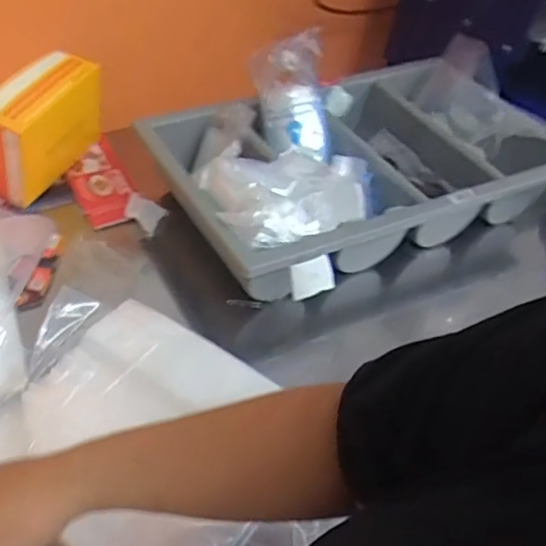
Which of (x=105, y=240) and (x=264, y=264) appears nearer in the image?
(x=264, y=264)

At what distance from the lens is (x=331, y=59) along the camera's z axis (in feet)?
3.87

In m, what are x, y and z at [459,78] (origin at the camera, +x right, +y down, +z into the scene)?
(0.243, -0.255, 0.900)

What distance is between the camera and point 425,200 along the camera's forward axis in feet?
2.33

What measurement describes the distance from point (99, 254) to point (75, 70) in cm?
22.5

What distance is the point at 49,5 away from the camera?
109.6cm

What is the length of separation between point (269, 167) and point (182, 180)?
0.10 m

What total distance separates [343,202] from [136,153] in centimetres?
34.5

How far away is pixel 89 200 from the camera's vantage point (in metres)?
0.74

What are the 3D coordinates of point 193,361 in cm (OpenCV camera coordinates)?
(-7.9, 8.7, 56.4)

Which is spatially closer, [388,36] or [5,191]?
[5,191]

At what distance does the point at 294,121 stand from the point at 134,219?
0.23 metres

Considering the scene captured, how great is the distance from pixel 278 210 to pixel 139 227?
0.667ft

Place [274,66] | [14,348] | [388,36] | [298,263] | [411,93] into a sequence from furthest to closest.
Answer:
[388,36] → [411,93] → [274,66] → [298,263] → [14,348]

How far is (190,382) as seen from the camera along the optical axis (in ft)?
1.80

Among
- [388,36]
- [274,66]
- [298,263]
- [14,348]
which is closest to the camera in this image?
[14,348]

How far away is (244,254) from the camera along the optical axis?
0.59 m

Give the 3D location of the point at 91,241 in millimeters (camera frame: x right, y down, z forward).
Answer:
(-219, -38, 691)

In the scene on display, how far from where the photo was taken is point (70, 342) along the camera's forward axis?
0.58 meters

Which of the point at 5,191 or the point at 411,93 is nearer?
the point at 5,191

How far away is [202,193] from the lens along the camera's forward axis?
2.098ft

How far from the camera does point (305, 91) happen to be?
2.536 ft

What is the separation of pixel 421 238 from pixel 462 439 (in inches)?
17.02
